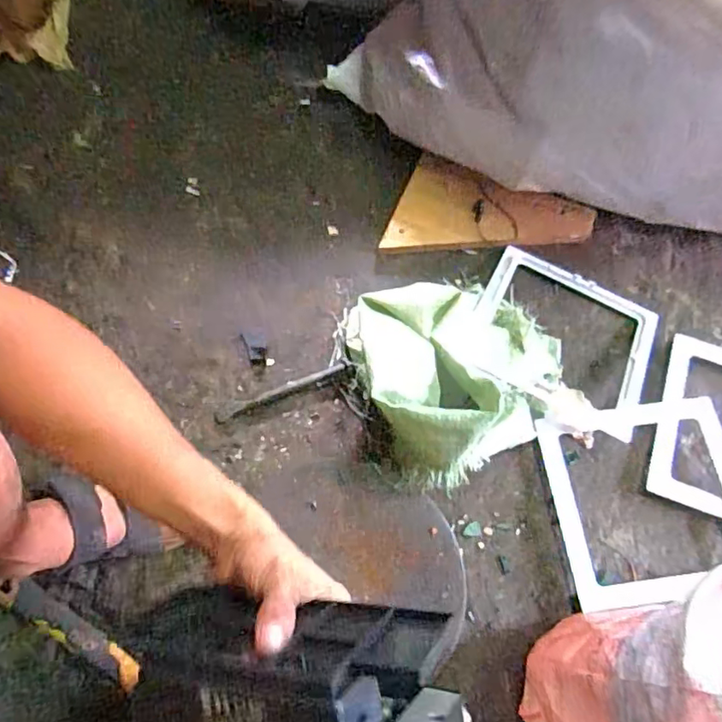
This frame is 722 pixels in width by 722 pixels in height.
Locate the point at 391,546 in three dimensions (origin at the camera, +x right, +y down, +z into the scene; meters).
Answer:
(0.032, 0.199, 0.602)

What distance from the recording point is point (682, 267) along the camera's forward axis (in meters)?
0.789

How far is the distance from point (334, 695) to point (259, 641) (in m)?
0.056

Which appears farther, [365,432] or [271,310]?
[271,310]

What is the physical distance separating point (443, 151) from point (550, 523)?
52.2cm

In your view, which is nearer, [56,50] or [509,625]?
[509,625]

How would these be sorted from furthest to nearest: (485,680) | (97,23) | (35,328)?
(97,23) → (485,680) → (35,328)

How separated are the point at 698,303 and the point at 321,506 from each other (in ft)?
1.882

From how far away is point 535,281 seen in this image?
776 millimetres

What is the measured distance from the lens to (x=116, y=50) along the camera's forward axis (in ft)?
2.975

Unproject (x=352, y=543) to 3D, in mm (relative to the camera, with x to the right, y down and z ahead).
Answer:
(-9, 195, 599)

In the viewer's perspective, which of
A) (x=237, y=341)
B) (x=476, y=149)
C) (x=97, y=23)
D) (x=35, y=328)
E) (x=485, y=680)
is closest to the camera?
(x=35, y=328)

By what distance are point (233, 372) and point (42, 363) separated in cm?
36.0

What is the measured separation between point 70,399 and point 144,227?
19.44 inches

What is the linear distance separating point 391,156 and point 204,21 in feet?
1.335

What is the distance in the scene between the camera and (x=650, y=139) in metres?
0.695

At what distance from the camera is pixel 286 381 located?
2.297 ft

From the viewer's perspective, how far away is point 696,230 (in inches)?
31.27

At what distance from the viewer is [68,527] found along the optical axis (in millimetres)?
512

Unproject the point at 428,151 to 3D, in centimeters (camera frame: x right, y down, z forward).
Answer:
(9.3, -29.0, 82.1)

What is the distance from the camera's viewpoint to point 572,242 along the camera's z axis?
2.609 feet

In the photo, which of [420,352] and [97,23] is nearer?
[420,352]

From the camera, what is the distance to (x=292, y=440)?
670 millimetres
